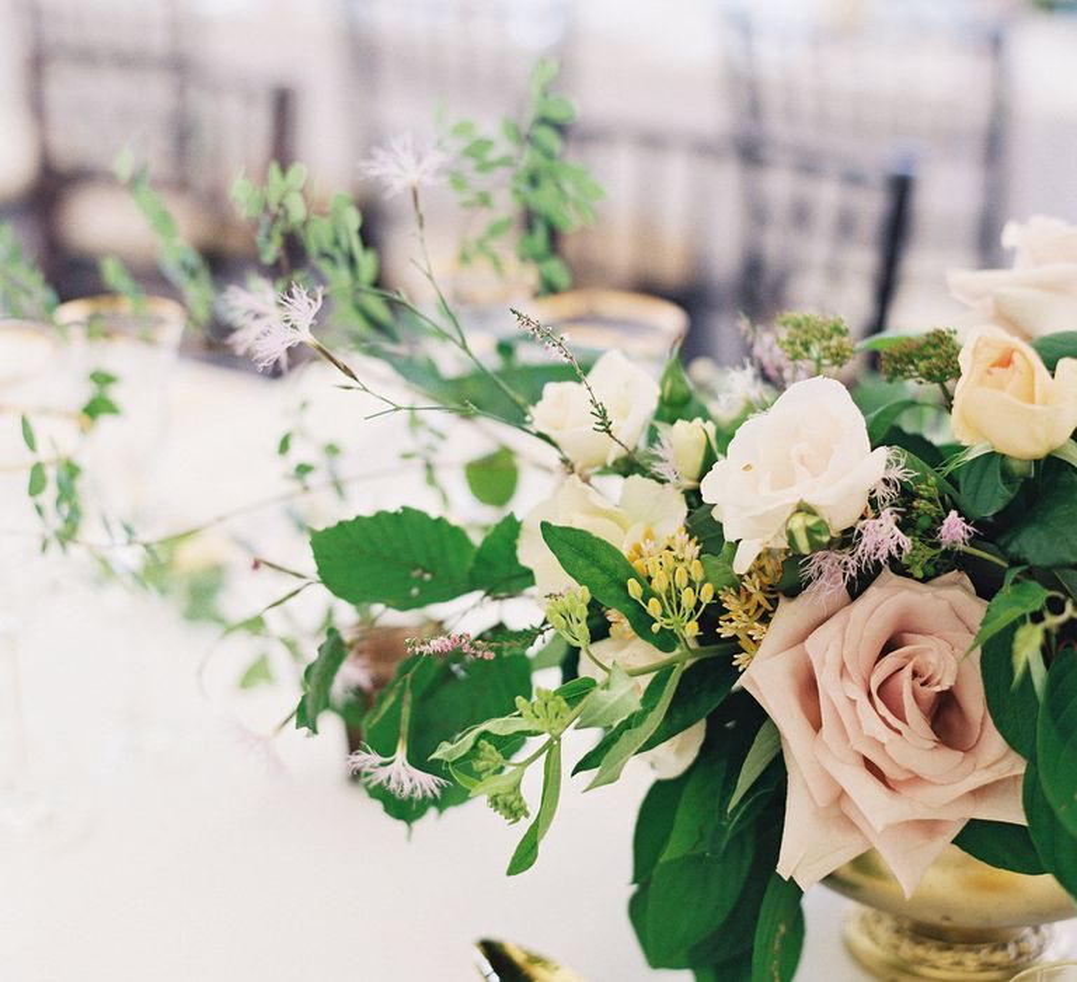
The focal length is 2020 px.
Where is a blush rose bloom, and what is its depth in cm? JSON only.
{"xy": [884, 725], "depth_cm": 74.4}
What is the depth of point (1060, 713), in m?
0.732
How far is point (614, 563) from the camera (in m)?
0.766
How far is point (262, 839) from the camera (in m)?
0.952
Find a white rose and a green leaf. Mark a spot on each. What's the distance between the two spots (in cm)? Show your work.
White rose: pixel (794, 467), depth ≈ 73.5 cm
Green leaf: pixel (394, 559), depth ≈ 82.7 cm
Difference across the image ≈ 15.6 cm
Depth difference = 82.7 - 73.5 = 9.2 cm
Total distance = sqrt(difference across the image^2 + depth difference^2) = sqrt(15.6^2 + 9.2^2) = 18.1 cm
